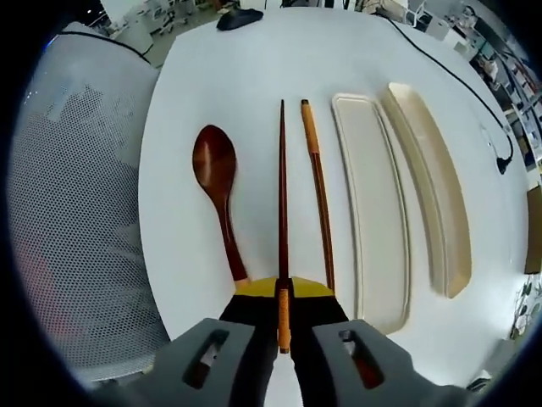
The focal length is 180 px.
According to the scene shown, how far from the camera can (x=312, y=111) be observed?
163mm

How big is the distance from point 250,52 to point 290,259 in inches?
10.72

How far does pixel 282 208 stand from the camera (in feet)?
0.461

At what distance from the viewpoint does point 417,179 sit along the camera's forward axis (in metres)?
0.140

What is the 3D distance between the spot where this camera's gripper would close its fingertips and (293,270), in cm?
0.2

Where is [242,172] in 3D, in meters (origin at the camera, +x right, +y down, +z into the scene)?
(-0.032, -0.022, 0.150)

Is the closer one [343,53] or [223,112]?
[223,112]

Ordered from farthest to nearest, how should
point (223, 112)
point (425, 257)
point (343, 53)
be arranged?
1. point (343, 53)
2. point (223, 112)
3. point (425, 257)

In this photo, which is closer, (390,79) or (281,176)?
(281,176)

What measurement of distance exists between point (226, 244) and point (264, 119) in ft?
0.394

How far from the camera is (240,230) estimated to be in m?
0.139

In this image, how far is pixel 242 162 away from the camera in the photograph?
0.500ft

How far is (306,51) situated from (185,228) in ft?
0.896

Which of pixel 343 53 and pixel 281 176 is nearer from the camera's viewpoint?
pixel 281 176

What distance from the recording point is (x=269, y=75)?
179 mm

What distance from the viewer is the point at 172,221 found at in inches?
5.60

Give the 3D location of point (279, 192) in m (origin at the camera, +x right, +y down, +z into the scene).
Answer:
(-0.001, -0.005, 0.144)

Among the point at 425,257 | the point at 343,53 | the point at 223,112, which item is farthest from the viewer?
the point at 343,53

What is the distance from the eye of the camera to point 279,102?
6.60 inches

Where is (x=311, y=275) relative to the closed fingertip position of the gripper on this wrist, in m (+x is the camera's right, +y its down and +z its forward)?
(0.013, 0.004, 0.001)

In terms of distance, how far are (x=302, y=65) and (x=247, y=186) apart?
17.4 centimetres

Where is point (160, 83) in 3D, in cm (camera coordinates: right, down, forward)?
(-19.2, -18.4, 19.5)

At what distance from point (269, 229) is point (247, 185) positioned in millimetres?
41

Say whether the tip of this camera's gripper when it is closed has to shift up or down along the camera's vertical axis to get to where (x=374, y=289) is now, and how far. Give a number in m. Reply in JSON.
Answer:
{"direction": "down", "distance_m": 0.022}

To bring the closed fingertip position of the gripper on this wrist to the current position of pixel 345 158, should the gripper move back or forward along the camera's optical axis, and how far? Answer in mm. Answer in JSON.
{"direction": "forward", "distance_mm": 20}

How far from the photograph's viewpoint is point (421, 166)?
5.26 inches

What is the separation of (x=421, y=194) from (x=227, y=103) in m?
0.223
